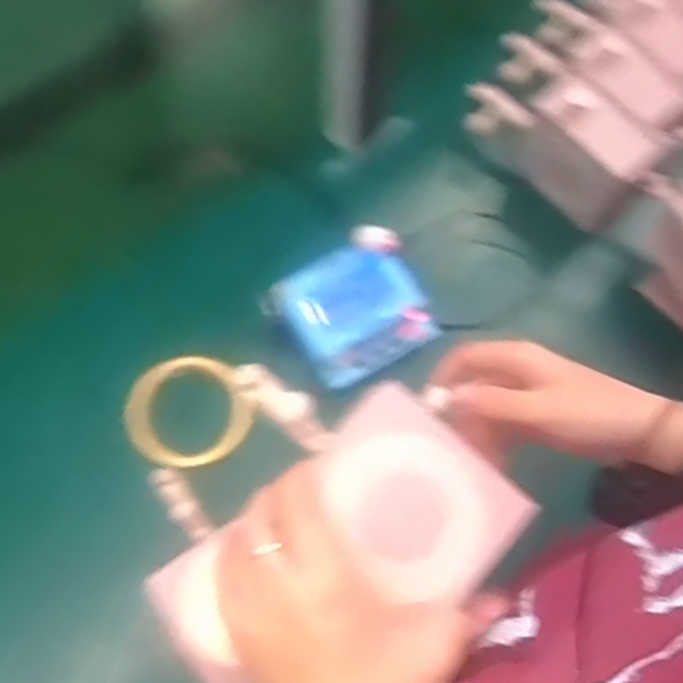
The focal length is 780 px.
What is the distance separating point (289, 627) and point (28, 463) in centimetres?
62.4

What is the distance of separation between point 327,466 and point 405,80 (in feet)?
1.427

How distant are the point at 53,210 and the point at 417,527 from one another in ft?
2.059

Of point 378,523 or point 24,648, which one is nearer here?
point 378,523

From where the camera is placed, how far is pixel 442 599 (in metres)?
0.396

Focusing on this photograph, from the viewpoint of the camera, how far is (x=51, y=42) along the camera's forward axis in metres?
0.821

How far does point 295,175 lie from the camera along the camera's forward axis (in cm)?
78.8

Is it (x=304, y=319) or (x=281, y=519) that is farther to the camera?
(x=304, y=319)

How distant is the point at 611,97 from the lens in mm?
655

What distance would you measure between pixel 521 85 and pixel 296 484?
0.477 metres

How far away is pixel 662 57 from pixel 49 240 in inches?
25.48

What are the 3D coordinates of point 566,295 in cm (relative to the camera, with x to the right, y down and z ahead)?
(21.0, -4.3, 73.0)

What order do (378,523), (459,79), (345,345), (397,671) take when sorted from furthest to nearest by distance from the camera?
(459,79), (345,345), (378,523), (397,671)

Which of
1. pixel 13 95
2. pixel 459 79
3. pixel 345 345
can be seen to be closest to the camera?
pixel 345 345

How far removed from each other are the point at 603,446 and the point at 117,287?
2.075ft

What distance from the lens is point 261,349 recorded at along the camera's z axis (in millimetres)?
918

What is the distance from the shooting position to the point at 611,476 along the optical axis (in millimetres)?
469

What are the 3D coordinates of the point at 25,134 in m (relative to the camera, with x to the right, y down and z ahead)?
(-0.332, -0.217, 0.822)

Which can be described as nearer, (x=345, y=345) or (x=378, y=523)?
(x=378, y=523)

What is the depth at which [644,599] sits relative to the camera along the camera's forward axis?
31.1 cm

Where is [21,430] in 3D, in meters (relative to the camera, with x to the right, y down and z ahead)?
(-0.365, 0.102, 0.894)

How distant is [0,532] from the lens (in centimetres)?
87.5

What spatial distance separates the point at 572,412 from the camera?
1.395 ft
